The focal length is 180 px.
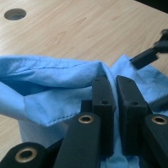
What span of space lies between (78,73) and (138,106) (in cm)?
5.1

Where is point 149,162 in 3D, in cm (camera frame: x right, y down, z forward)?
(2.6, 3.2, 7.2)

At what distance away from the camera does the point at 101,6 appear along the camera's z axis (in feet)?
1.502

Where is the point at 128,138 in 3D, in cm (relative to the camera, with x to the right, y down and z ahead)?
(2.0, 2.4, 8.0)

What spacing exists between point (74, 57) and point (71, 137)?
0.294 meters

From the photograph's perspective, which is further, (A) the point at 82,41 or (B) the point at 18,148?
(A) the point at 82,41

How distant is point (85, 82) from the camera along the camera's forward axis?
12.2cm

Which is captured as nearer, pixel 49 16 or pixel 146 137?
pixel 146 137

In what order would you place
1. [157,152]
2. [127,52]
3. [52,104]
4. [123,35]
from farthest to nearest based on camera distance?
1. [123,35]
2. [127,52]
3. [52,104]
4. [157,152]

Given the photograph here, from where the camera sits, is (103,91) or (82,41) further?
(82,41)

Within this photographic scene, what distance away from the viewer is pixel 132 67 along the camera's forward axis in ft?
0.981

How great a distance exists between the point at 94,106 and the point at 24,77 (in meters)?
0.057

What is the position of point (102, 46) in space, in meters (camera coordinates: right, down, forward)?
(0.038, -0.075, 0.369)

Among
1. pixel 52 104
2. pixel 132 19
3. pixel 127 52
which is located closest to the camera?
pixel 52 104

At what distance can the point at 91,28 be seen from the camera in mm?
403

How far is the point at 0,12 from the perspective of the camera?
43.6 cm

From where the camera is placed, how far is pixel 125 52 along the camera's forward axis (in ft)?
1.178

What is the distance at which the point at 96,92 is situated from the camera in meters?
0.090

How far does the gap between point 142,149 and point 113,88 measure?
0.037 meters

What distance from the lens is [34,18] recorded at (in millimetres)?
422

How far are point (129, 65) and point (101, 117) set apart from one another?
0.799 ft

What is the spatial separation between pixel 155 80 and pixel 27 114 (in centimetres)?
26.0

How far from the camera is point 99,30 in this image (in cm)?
39.9
